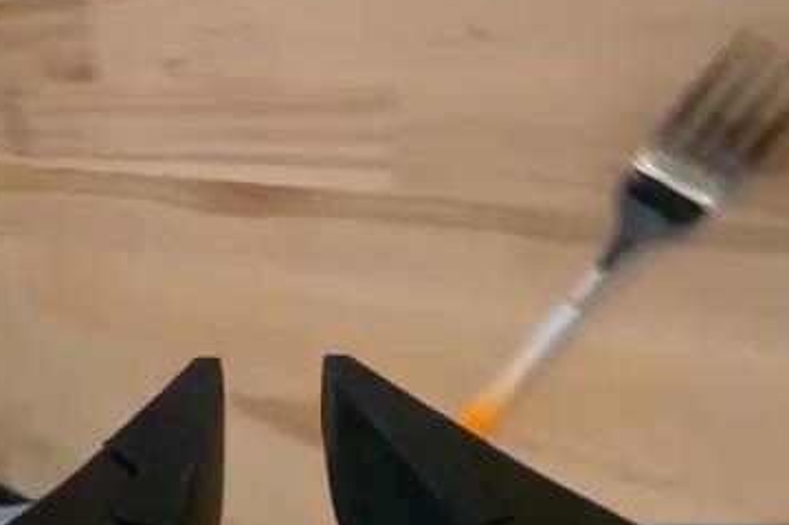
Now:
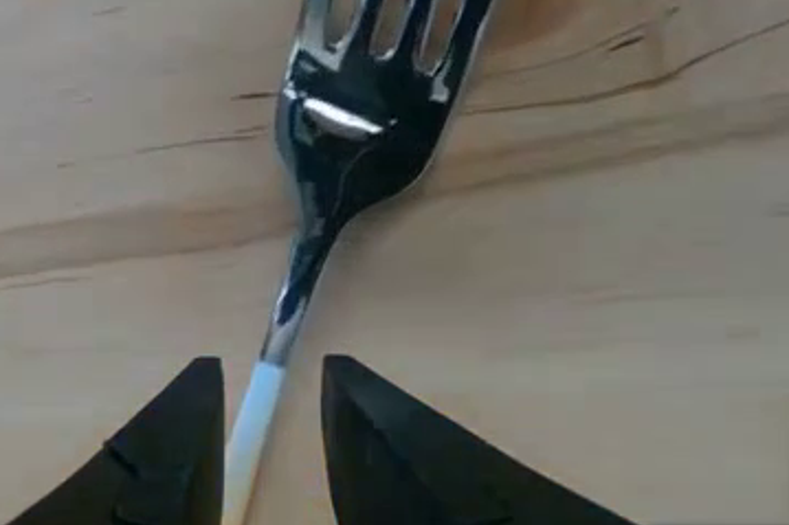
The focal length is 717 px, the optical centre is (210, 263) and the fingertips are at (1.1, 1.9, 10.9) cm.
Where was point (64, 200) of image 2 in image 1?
[474, 192]
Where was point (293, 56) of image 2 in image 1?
[638, 153]
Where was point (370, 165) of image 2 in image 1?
[663, 219]
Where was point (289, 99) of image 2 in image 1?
[626, 174]
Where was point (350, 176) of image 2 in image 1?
[647, 221]
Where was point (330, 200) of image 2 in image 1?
[629, 231]
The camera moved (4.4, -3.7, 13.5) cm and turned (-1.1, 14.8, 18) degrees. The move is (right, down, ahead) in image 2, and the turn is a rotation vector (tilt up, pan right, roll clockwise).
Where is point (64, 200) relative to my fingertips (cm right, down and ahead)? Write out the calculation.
Same point in image 1: (474, 192)
Lens distortion: small
With the camera's turn undone = (474, 192) rotated by (1.1, -14.8, -18) degrees = (247, 136)
Disparity in x = 247 − 64 = 183 px
Pixels from centre = 247 − 210 = 37 px
Depth = (focal length × move right − pixels from centre × move ahead) ÷ disparity = (717 × 4.4 − 37 × 13.5) ÷ 183 = (3154.8 − 499.5) ÷ 183 = 2655.3 ÷ 183 = 14.5 cm
Right of the camera = (x − centre x) × depth ÷ focal length = (64 − 210) × 14.5 ÷ 717 = -3.0 cm
Down from the camera = (y − centre y) × depth ÷ focal length = (200 − 263) × 14.5 ÷ 717 = -1.3 cm
From the fingertips = (right, down, depth) − fingertips = (-3.0, -1.3, 14.5) − (1.1, 1.9, 10.9) = (-4.1, -3.2, 3.6) cm
Would closing now pinch that exact spot? no
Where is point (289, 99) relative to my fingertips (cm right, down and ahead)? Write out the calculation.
Same point in image 1: (626, 174)
Lens distortion: too large to triangulate
Depth ≈ 11.2 cm
Right of the camera = (x − centre x) × depth ÷ focal length = (289 − 210) × 11.2 ÷ 717 = 1.2 cm
Down from the camera = (y − centre y) × depth ÷ focal length = (99 − 263) × 11.2 ÷ 717 = -2.6 cm
From the fingertips = (right, down, depth) − fingertips = (1.2, -2.6, 11.2) − (1.1, 1.9, 10.9) = (0.1, -4.5, 0.3) cm
Would closing now pinch that exact spot? no
